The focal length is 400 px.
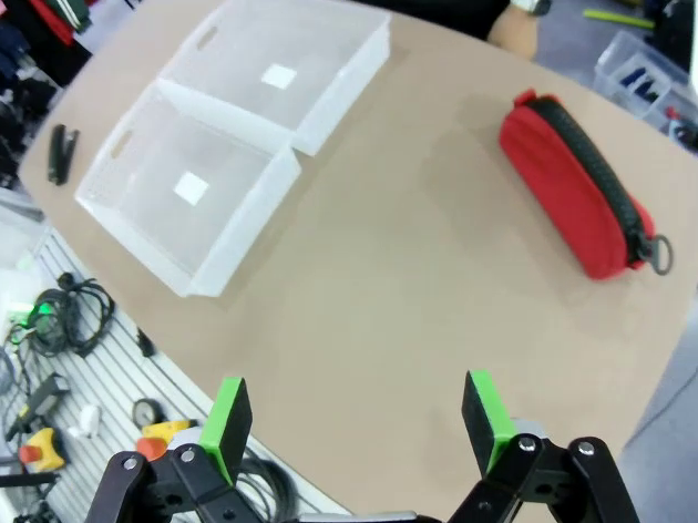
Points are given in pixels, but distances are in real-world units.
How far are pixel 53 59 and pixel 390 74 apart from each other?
5.760ft

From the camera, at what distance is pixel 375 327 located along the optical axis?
0.429m

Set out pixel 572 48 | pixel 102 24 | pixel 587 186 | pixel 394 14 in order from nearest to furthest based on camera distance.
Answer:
pixel 587 186 → pixel 394 14 → pixel 572 48 → pixel 102 24

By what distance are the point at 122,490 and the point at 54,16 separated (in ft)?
6.511

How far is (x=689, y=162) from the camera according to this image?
38.2 centimetres

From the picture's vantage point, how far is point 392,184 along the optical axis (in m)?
0.467

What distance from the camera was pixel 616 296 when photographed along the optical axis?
374mm

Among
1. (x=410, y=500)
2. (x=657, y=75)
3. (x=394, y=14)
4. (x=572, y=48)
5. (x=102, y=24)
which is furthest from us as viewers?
(x=102, y=24)

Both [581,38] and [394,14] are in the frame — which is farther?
[581,38]

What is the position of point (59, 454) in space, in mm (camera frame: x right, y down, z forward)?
(-607, 401, 614)

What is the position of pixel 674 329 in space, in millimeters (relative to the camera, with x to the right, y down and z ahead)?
(369, 75, 345)

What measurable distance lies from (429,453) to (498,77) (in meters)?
0.469

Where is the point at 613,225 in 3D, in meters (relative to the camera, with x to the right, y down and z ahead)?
(0.243, -0.034, 0.315)

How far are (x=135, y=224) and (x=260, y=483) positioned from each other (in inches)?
16.86

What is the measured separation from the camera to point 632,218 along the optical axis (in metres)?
0.305

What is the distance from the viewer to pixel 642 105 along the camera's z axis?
3.951ft

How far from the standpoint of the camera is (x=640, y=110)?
1.227m

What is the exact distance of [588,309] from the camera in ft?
1.243

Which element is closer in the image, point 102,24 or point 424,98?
point 424,98

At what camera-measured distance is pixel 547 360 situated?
0.377m

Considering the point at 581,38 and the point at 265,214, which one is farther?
the point at 581,38

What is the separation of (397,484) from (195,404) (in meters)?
0.372

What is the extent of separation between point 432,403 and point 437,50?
1.504 ft
